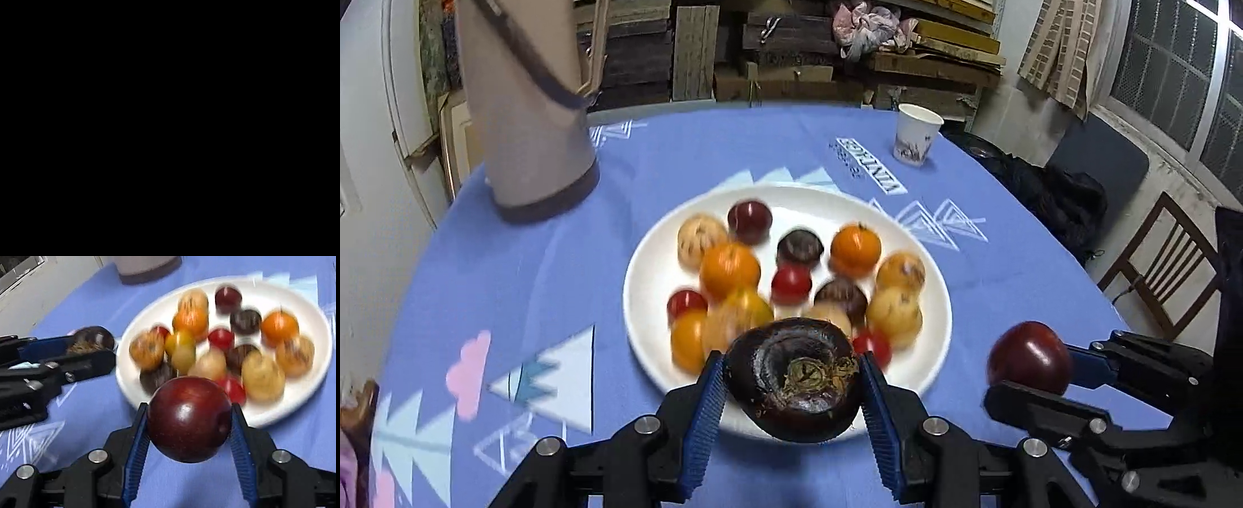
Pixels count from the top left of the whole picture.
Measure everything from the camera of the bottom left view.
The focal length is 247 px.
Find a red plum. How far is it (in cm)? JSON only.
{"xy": [189, 419], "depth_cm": 10.2}
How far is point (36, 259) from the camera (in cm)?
124.9
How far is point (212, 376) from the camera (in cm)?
23.6
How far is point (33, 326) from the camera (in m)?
1.243
